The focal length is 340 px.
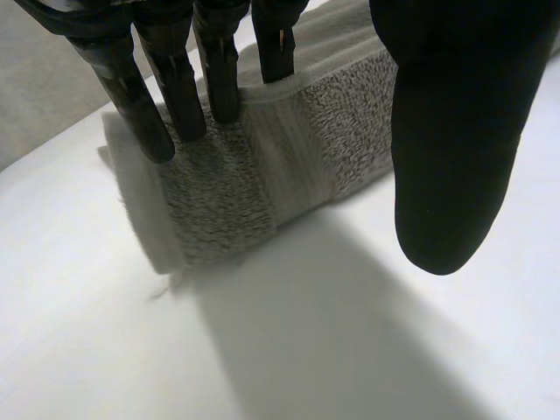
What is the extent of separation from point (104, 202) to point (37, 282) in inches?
3.52

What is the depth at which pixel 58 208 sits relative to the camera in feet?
1.22

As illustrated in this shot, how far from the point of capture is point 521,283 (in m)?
0.13

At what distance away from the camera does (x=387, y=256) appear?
0.16 metres

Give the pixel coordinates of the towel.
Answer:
(228, 187)

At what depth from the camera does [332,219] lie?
0.605ft

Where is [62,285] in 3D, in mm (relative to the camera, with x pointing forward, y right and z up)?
(260, -167, -56)

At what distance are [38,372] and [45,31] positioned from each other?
594 millimetres

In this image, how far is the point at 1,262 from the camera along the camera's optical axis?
33.9 cm

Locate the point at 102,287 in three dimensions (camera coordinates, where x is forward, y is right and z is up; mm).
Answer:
(237, -124, -52)

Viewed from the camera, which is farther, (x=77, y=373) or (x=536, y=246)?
(x=77, y=373)

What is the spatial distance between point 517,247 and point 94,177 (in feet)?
1.32

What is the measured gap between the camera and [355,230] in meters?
0.17

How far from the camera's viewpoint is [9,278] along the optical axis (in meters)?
0.31

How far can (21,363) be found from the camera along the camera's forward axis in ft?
0.71

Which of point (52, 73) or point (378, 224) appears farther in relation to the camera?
point (52, 73)

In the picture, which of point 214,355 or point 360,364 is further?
point 214,355
